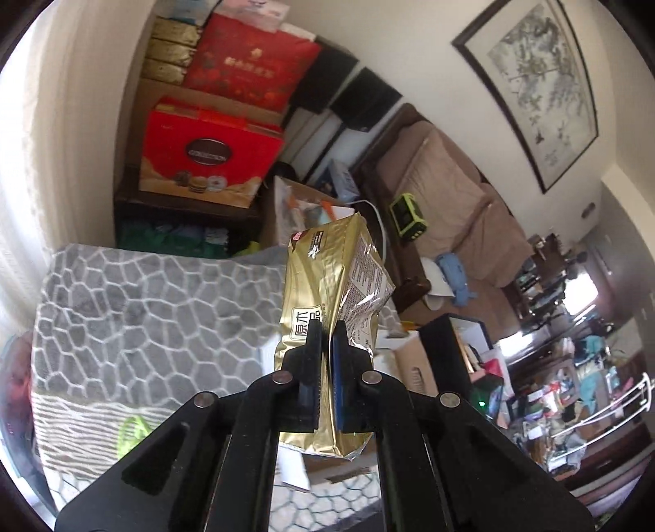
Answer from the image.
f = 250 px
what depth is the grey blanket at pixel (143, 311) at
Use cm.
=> Looks like 23.7 cm.
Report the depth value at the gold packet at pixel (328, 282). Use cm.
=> About 13.7 cm from the camera.
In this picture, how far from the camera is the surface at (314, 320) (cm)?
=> Roughly 12.5 cm from the viewpoint.
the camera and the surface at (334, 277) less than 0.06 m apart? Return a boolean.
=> false
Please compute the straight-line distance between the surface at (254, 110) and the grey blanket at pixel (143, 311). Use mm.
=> Roughly 522 mm in a straight line.
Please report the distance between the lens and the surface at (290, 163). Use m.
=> About 1.065 m from the camera.
